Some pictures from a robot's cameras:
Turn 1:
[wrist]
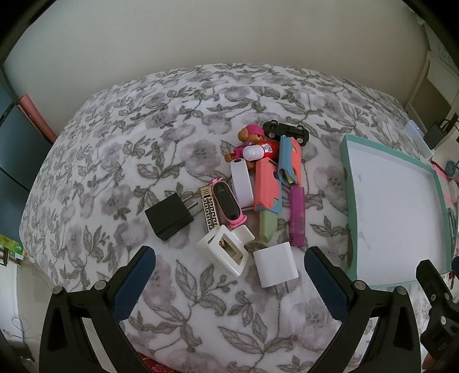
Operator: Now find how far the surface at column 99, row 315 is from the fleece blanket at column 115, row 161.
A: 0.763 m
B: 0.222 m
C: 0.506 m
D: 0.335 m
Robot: D: 0.335 m
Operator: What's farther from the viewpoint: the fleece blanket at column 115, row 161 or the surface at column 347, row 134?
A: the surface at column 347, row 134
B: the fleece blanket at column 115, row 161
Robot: B: the fleece blanket at column 115, row 161
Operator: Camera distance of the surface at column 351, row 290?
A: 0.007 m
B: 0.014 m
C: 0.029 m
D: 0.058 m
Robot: D: 0.058 m
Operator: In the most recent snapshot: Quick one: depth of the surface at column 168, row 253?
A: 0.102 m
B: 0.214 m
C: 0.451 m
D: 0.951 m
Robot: B: 0.214 m
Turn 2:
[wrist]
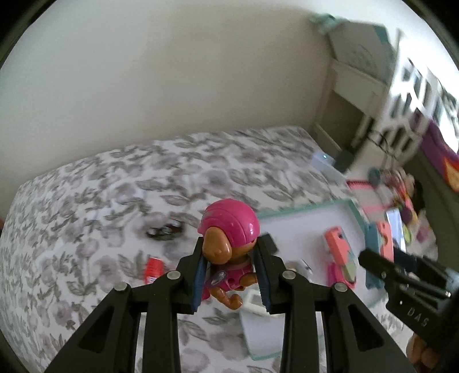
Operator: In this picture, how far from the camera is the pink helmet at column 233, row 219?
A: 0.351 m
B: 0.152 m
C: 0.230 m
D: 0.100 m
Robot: D: 0.100 m
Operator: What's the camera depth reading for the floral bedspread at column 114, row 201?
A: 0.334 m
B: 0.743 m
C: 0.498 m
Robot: A: 0.334 m
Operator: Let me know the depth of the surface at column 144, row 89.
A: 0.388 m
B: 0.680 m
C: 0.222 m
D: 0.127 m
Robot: A: 0.388 m
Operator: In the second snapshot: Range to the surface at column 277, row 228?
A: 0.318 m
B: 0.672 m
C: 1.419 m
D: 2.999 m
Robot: A: 0.318 m
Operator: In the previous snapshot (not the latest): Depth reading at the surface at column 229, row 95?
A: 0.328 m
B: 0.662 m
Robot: A: 0.328 m
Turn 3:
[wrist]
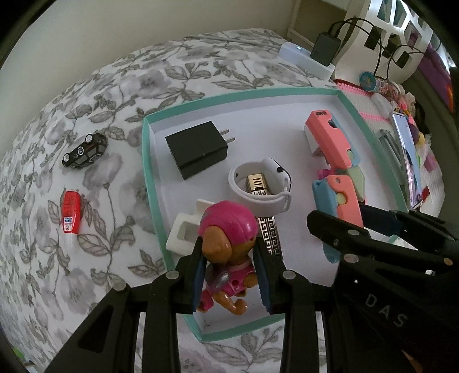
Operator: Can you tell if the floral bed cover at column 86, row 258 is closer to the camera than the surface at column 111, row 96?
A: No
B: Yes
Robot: B: Yes
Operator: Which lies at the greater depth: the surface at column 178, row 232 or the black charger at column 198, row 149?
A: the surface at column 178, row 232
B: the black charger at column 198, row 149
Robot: B: the black charger at column 198, row 149
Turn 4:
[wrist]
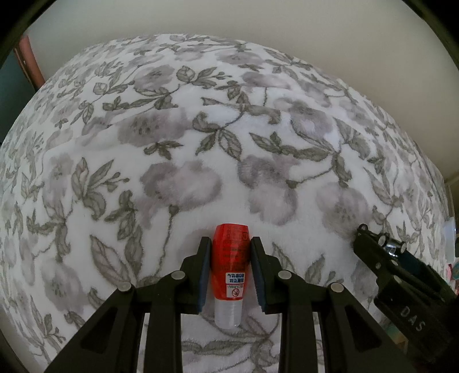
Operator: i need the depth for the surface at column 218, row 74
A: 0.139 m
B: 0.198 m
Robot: B: 0.198 m
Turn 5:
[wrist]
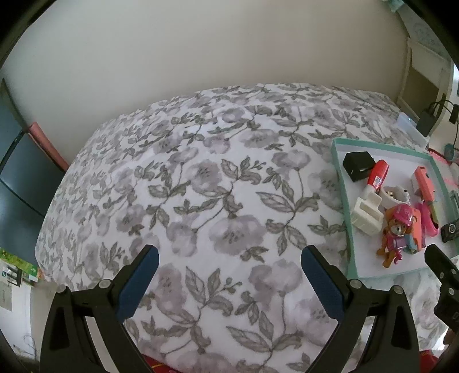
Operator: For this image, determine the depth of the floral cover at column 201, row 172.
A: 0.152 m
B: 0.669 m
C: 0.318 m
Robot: C: 0.318 m
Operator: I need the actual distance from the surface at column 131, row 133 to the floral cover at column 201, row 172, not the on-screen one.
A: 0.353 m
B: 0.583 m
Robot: A: 0.353 m
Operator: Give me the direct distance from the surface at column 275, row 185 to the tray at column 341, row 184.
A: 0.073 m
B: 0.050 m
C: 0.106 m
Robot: C: 0.106 m
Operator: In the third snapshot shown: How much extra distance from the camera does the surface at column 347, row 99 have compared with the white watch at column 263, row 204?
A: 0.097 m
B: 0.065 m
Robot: B: 0.065 m
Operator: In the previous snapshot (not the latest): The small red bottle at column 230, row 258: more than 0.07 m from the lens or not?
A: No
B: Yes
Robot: B: Yes
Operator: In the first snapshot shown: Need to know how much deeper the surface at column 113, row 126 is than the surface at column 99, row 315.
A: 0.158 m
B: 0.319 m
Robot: B: 0.319 m
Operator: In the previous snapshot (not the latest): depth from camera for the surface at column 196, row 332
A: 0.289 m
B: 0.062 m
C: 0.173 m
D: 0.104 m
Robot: D: 0.104 m
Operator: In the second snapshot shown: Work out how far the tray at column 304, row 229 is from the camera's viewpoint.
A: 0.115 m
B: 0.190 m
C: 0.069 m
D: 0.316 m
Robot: D: 0.316 m
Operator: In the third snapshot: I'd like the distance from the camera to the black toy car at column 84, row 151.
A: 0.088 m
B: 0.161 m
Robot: B: 0.161 m
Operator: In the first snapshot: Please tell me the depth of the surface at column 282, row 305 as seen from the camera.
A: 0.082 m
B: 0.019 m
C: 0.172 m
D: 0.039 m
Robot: C: 0.172 m
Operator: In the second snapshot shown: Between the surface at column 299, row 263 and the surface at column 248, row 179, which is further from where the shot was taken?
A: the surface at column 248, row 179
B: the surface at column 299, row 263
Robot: A: the surface at column 248, row 179
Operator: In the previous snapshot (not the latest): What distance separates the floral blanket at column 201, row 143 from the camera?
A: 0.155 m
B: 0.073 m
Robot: A: 0.155 m
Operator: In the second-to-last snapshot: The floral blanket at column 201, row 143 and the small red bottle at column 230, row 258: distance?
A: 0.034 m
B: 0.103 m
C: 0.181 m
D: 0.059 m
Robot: B: 0.103 m
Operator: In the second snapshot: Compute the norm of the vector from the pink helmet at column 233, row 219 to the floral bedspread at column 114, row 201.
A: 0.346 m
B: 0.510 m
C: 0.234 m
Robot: A: 0.346 m
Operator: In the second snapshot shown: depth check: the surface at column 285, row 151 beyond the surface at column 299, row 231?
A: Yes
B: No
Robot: A: Yes
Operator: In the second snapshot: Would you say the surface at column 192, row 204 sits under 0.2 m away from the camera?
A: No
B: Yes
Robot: A: No
